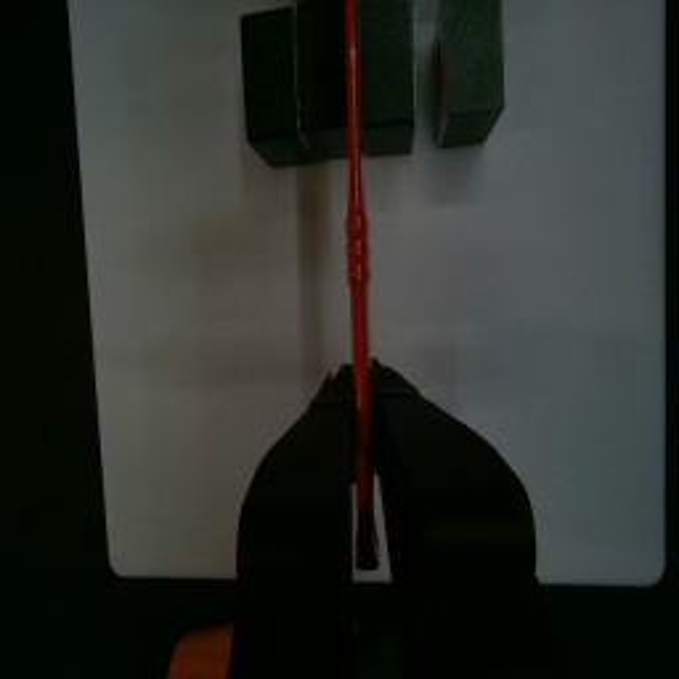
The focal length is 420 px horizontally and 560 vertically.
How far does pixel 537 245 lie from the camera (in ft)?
0.608

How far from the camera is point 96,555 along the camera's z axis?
8.89 inches

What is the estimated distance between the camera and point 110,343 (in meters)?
0.214

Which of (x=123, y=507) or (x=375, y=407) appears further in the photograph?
(x=123, y=507)

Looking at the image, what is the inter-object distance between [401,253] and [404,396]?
3.71 inches

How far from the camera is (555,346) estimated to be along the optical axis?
0.616ft

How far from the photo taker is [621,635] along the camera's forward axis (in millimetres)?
196

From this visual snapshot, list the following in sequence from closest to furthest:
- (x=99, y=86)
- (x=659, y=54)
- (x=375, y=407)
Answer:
(x=375, y=407) < (x=659, y=54) < (x=99, y=86)

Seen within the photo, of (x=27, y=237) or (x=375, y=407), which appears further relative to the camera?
(x=27, y=237)

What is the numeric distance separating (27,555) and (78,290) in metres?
0.119

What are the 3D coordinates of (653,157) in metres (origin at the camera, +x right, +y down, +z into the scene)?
(0.134, -0.059, 0.176)

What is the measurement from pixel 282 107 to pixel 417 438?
112 millimetres

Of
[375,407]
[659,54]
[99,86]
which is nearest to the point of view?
[375,407]

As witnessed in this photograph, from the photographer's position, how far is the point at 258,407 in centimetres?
20.7

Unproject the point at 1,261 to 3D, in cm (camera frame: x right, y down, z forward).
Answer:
(-18.1, -3.2, 21.8)

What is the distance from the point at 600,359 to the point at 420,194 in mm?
99

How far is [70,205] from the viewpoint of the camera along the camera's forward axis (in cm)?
21.1

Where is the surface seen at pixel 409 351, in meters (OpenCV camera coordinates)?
(0.032, 0.004, 0.196)

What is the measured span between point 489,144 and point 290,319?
10.9cm

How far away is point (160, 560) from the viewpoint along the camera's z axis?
22.1cm

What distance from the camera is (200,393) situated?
21.0cm

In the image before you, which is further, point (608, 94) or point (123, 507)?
point (123, 507)

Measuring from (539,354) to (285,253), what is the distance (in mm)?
124
